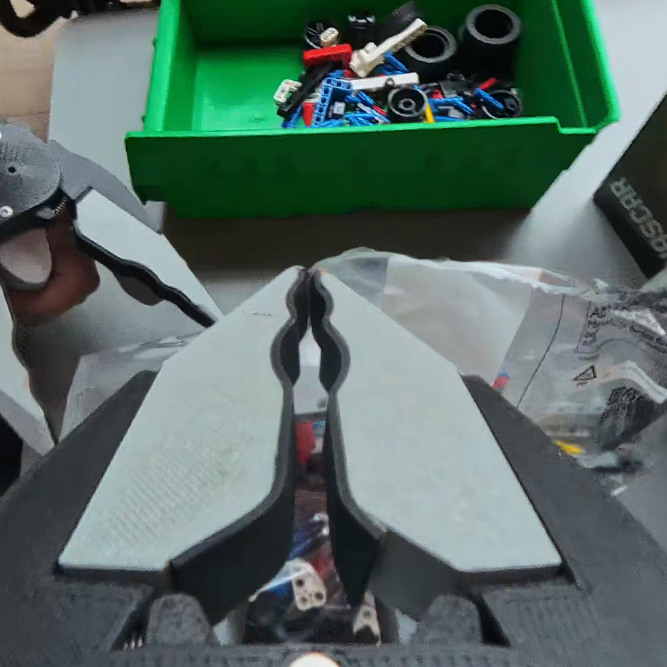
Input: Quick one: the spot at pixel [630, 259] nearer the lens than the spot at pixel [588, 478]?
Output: Nope
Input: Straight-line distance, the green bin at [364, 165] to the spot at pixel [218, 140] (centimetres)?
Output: 9.1 cm
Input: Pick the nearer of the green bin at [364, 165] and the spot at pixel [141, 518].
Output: The spot at pixel [141, 518]
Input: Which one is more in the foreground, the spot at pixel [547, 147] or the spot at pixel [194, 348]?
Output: The spot at pixel [194, 348]
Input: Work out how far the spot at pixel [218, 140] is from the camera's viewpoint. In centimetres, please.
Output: 30.0 cm
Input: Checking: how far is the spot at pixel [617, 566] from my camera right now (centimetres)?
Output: 6.7 cm
